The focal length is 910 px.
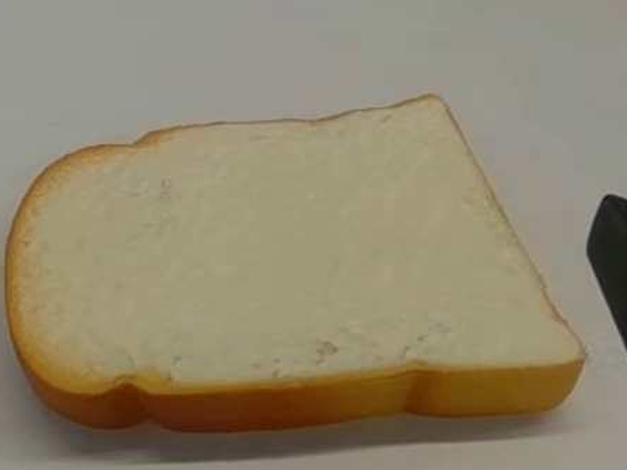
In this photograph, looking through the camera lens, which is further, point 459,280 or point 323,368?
point 459,280

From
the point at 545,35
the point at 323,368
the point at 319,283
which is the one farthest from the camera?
the point at 545,35

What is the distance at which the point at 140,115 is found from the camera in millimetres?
322

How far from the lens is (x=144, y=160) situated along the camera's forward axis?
0.266 metres

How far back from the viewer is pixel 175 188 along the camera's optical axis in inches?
10.15

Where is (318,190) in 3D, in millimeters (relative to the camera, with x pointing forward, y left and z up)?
(258, -1, 12)

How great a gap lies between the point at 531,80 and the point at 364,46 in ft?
0.210

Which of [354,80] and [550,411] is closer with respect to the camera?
[550,411]

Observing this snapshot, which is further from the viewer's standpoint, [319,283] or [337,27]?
[337,27]

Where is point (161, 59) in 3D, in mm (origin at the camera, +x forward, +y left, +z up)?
(352, 60, 69)

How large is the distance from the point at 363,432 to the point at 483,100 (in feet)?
0.514

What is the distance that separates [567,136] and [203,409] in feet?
0.563

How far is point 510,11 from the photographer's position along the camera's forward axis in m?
0.385

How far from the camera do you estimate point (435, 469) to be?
212 millimetres

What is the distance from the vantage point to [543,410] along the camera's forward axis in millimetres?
226

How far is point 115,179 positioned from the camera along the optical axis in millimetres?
259

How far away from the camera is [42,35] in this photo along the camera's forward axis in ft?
1.196

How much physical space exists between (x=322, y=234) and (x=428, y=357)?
0.048m

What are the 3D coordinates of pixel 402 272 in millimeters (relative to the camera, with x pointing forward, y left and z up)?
(234, -22, -10)

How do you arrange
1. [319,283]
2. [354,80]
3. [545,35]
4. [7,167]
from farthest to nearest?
[545,35]
[354,80]
[7,167]
[319,283]

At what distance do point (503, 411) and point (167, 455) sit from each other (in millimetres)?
81

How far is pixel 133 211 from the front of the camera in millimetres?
249

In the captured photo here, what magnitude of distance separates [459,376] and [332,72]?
166 mm
